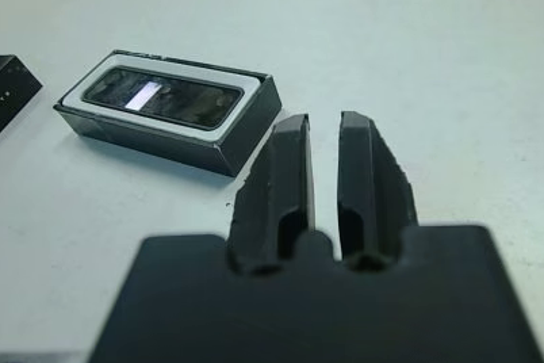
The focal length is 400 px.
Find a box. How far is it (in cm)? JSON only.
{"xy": [198, 114], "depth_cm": 18.5}
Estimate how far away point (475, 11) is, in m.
0.24
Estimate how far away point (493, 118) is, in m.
0.18
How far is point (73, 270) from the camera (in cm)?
16.4
